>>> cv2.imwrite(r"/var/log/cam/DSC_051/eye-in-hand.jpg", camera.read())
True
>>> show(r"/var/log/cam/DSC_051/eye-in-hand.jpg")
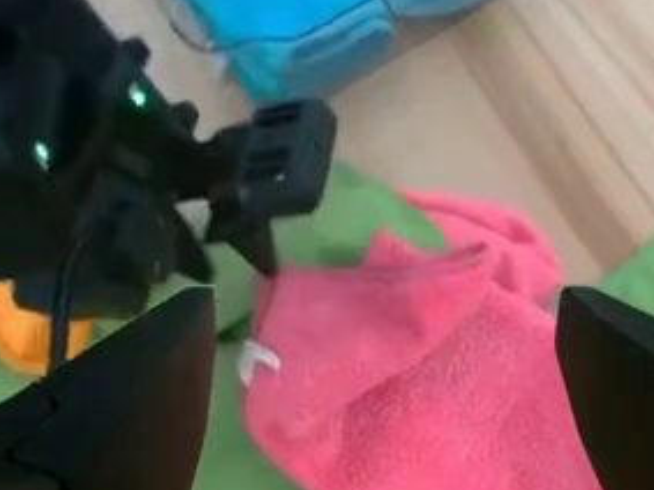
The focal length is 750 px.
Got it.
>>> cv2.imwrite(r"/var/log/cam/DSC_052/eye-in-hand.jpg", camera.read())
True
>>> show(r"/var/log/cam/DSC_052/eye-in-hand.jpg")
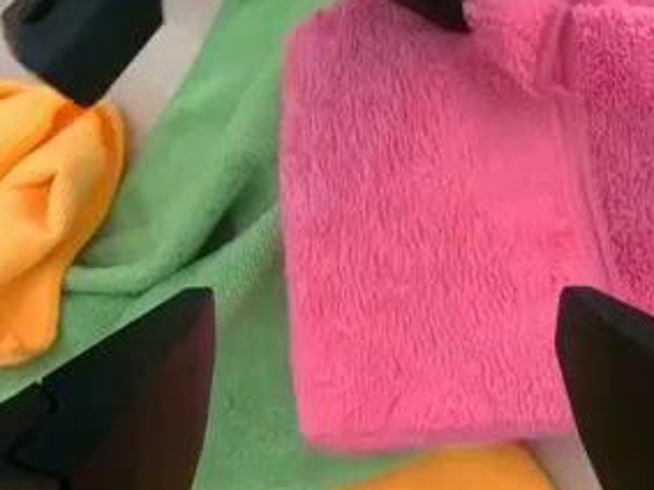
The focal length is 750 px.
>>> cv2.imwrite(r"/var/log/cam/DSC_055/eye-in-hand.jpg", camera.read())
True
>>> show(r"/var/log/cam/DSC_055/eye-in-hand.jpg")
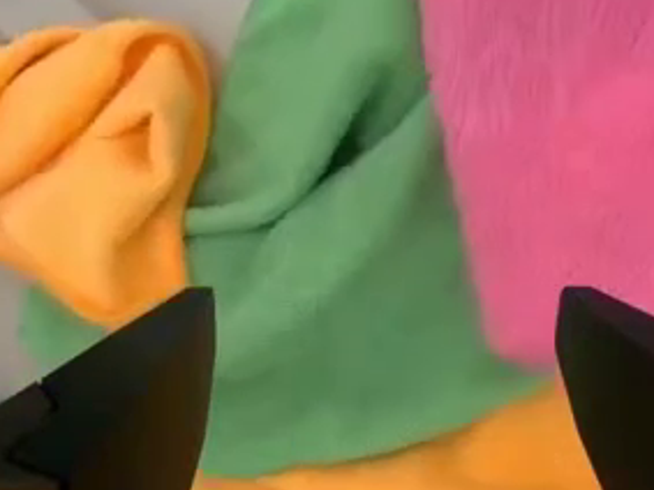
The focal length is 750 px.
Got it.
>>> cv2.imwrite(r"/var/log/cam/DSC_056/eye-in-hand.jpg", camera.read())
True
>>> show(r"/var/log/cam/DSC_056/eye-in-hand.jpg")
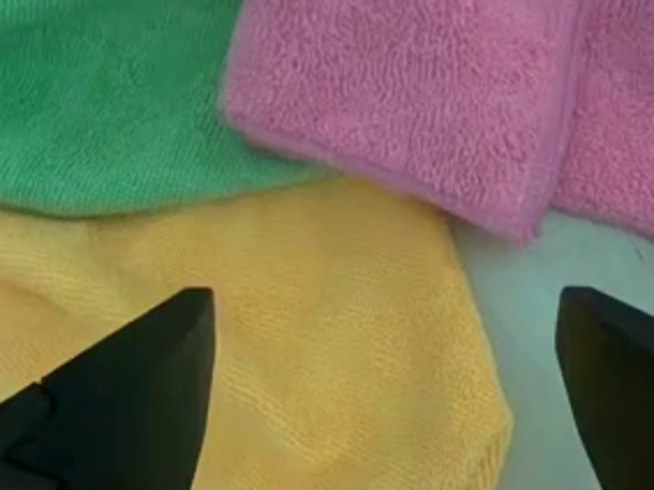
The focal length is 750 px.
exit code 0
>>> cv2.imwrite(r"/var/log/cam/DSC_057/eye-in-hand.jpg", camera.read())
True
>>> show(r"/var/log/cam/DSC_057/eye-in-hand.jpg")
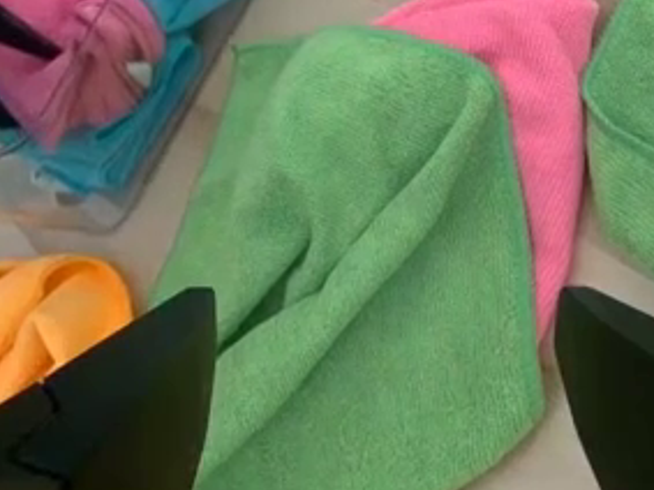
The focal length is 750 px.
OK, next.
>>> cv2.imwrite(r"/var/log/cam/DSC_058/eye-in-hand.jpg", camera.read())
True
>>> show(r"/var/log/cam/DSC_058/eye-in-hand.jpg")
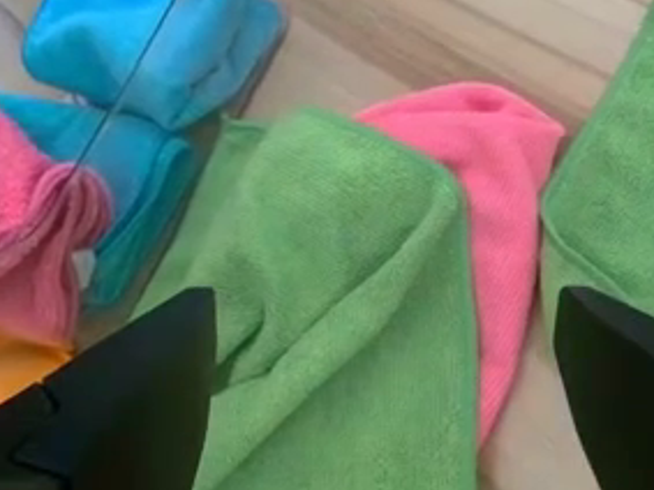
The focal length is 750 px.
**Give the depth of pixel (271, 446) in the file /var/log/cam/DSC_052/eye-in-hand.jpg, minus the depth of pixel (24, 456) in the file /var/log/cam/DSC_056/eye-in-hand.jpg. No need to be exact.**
23 cm

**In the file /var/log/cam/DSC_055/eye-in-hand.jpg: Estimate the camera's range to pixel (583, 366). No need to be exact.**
10 cm

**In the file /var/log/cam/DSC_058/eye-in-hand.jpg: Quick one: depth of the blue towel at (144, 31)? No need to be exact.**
39 cm

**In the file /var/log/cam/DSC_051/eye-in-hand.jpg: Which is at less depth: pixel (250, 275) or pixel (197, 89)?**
Pixel (250, 275)

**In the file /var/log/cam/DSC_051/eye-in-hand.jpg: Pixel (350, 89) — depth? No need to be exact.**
51 cm

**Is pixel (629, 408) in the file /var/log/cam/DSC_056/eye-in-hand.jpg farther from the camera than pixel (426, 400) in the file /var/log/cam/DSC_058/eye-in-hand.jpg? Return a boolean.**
False

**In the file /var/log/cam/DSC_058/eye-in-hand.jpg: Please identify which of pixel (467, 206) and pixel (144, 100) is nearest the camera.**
Pixel (467, 206)

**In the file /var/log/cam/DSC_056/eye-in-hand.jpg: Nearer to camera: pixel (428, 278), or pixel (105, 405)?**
Pixel (105, 405)

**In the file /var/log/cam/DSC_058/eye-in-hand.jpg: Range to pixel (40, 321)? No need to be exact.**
35 cm

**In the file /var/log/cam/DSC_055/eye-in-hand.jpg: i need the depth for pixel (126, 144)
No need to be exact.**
32 cm

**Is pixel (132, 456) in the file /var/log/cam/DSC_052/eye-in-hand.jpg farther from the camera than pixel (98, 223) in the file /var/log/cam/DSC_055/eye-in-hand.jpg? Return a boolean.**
False

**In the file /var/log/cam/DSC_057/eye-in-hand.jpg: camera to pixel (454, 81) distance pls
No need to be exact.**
28 cm

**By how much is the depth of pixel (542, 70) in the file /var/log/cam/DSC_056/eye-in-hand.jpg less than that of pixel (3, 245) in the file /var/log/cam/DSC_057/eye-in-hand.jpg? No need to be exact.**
24 cm

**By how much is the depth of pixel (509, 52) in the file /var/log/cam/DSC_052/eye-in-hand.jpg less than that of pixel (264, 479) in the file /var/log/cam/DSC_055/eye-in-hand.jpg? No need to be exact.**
6 cm

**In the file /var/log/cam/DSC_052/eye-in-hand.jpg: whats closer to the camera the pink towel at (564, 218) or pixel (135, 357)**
Pixel (135, 357)

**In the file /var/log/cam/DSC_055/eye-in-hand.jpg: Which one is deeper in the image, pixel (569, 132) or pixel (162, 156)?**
Pixel (162, 156)

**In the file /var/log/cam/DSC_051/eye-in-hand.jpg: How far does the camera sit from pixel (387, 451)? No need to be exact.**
40 cm

